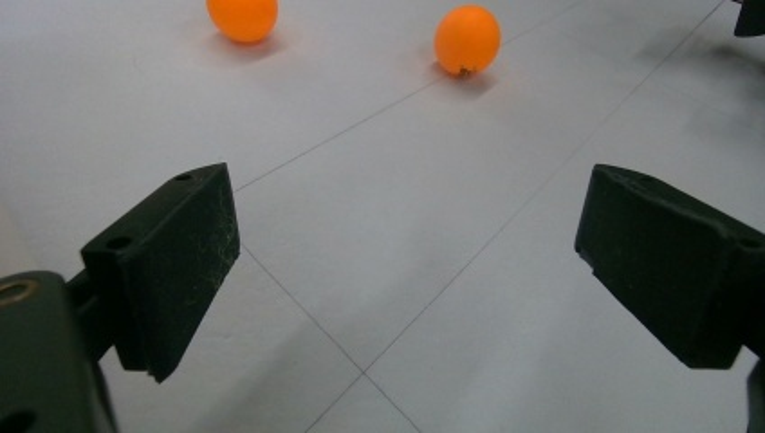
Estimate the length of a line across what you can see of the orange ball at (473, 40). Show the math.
Real size ≈ 3.8 cm
Edge pixels: (435, 40), (500, 40)
Apparent size = 500 - 435 = 65 px
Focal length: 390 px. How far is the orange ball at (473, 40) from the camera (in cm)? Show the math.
Distance from the camera = focal length * real size / apparent size = 390 * 3.8 / 65 = 22.8 cm
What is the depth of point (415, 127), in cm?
21.4
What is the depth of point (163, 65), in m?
0.217
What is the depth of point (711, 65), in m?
0.321
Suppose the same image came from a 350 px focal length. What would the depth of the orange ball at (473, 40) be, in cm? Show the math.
Distance from the camera = focal length * real size / apparent size = 350 * 3.8 / 65 = 20.5 cm
